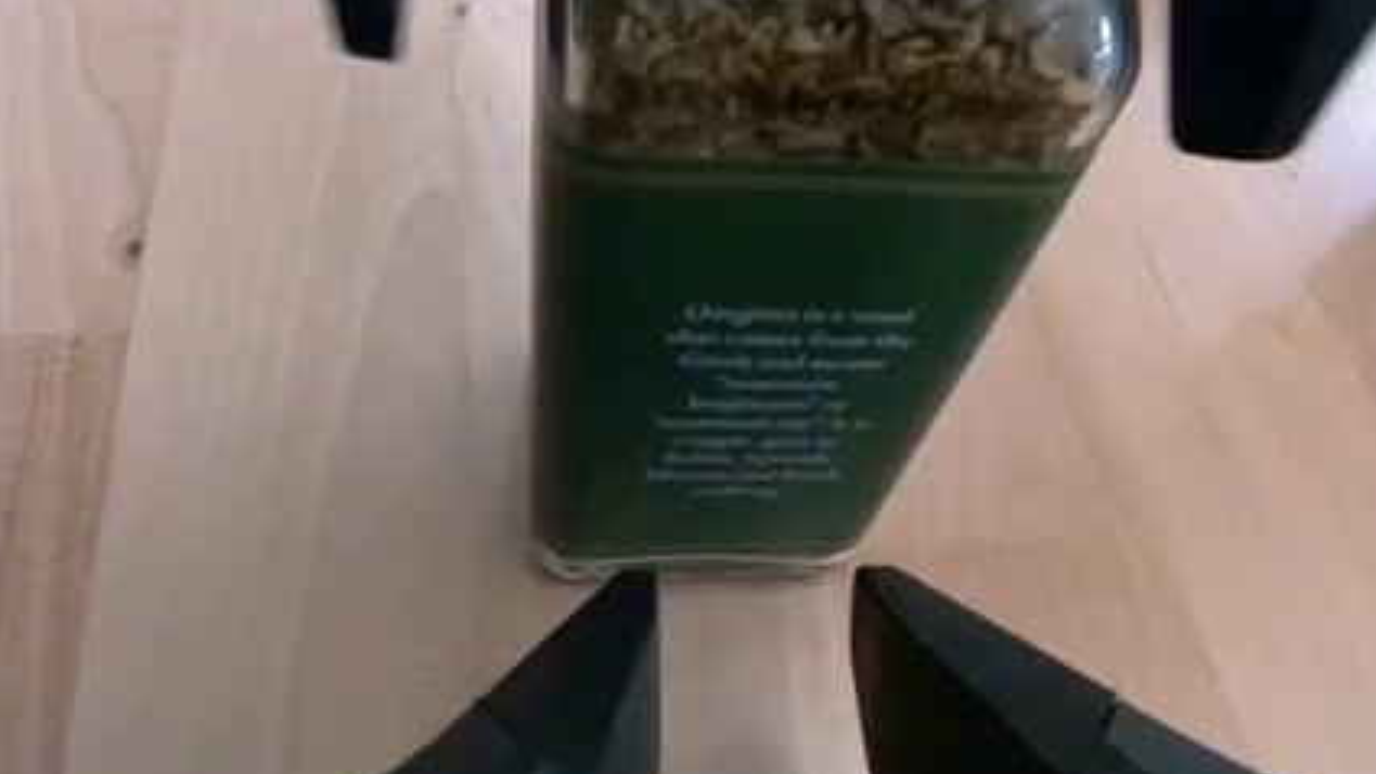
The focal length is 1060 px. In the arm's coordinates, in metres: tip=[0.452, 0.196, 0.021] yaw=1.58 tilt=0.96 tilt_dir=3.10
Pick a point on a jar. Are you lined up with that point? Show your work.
Jar: pixel (837, 37)
Where the gripper would land if lowered straight down: (714, 719)
Error right in the picture ≈ -0.002 m
Error up in the picture ≈ 0.014 m
Picture right, in the arm's axes = (cos(yaw), sin(yaw)) = (cos(1.58), sin(1.58)) = (-0.009, 1.000)
Picture up, in the arm's axes = (-sin(yaw), cos(yaw)) = (-1.000, -0.009)
Move = error right · picture right + error up · picture up = -0.002 · (-0.009, 1.000) + 0.014 · (-1.000, -0.009) = (-0.014, -0.002) m
New position = tip + move = (0.452, 0.196) + (-0.014, -0.002) = (0.438, 0.194) m
Distance to move = √((-0.014)² + (-0.002)²) = 0.014 m
Lined up (within 0.02 m)? 0.014 < 0.02, so yes
